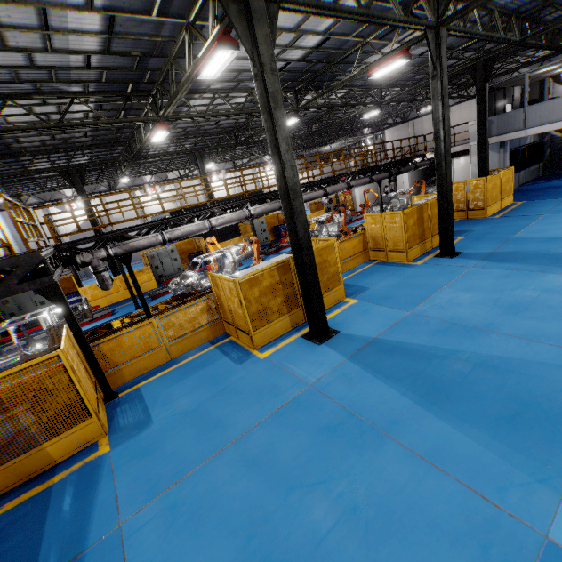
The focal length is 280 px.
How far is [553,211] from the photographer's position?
14604 millimetres

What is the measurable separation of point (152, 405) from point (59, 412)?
6.12 feet

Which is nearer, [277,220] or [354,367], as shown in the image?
[354,367]

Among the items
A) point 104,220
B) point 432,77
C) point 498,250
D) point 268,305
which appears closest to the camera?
point 268,305

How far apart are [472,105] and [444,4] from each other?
23.6 meters

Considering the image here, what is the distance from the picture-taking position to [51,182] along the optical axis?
24680 mm

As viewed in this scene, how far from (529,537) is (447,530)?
0.83 meters

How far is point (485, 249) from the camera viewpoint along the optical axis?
11.8 meters

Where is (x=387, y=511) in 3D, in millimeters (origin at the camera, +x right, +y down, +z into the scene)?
(1404, 3046, 3747)

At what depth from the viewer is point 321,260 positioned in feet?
31.2

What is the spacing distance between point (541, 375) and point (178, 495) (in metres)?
6.71

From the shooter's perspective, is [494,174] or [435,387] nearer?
[435,387]

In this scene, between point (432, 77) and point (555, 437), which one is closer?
point (555, 437)

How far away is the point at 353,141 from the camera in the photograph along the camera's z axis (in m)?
31.3

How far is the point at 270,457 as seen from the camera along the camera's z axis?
4.90 m

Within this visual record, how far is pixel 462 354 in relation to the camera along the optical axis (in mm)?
6228

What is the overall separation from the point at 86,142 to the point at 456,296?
20045 mm

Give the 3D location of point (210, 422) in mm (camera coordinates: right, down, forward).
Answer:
(-1496, 3008, 6017)

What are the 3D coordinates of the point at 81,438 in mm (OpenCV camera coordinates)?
(-4316, 3417, 6133)

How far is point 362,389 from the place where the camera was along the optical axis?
19.5 ft

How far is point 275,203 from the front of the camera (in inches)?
552

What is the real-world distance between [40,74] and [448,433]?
14065 mm

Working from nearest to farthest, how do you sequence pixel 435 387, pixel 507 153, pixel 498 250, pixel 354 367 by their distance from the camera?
pixel 435 387 → pixel 354 367 → pixel 498 250 → pixel 507 153
